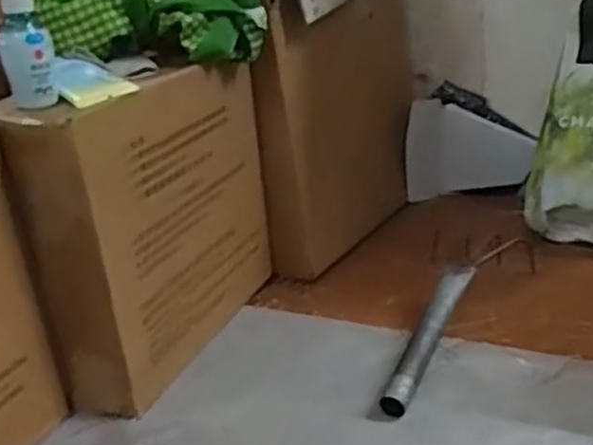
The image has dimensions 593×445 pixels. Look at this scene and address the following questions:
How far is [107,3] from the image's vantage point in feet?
2.341

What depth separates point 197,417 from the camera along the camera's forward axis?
649mm

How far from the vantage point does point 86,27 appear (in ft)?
2.325

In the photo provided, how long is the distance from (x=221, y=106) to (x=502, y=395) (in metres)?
0.388

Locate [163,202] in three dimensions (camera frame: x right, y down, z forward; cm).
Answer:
(-11.9, -1.9, 69.1)

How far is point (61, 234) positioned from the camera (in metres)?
0.616

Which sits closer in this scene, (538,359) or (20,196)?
(20,196)

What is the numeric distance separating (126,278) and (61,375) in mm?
104

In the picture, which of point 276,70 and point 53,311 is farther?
point 276,70

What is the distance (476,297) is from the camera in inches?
32.45

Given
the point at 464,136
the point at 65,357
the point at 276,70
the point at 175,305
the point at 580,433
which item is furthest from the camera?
the point at 464,136

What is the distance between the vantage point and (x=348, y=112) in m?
0.913

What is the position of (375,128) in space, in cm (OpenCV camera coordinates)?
(10.4, -12.4, 97.6)

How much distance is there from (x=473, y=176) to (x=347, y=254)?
0.254m

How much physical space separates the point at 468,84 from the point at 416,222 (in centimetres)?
22.3

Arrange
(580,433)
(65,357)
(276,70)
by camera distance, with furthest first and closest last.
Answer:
(276,70)
(65,357)
(580,433)

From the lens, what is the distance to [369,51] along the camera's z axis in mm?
937

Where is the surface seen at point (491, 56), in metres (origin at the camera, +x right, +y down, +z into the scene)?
(0.274, -0.234, 1.032)

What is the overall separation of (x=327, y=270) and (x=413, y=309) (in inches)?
5.14

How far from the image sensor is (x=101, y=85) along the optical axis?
65.4cm

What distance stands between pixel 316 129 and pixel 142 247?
0.920 feet

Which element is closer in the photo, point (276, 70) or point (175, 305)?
point (175, 305)

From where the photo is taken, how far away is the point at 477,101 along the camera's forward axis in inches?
41.39
